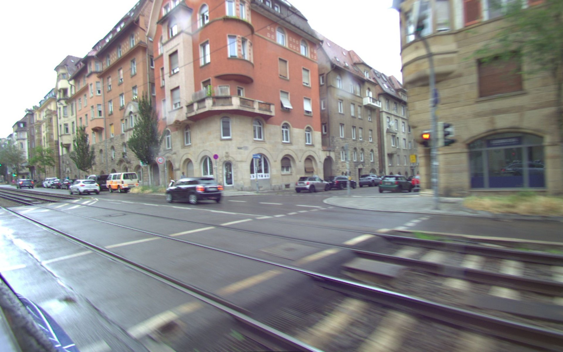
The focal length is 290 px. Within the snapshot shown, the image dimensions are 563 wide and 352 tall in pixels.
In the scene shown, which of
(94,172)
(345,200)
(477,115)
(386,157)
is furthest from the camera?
(386,157)

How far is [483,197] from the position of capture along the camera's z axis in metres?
10.8

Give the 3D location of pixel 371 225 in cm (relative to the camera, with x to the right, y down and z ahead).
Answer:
(258, 135, 801)

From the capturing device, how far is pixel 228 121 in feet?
85.3

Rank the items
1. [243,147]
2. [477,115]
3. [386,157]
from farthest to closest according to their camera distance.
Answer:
[386,157], [243,147], [477,115]

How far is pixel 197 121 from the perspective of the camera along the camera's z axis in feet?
89.8

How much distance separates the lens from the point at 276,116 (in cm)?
3006

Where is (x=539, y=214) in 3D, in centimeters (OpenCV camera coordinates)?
(739, 109, 825)

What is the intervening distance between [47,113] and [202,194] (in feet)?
226

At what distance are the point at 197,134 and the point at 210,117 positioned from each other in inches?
105

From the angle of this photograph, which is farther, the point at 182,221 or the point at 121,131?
the point at 121,131

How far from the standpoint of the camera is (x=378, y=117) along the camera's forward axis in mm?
52019

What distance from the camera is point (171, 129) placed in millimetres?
30779

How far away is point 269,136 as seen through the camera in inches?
1147

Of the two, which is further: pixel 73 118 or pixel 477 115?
pixel 73 118

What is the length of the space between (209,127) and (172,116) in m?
4.85

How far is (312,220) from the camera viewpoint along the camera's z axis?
9269 millimetres

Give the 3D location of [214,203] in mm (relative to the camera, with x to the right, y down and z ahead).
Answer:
(-3090, 1347, 14389)

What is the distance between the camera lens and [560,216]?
7.94 m

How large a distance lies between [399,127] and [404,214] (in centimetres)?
5241

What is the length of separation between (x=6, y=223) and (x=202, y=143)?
1699cm

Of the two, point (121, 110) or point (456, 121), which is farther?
point (121, 110)

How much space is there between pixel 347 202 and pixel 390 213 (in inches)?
169
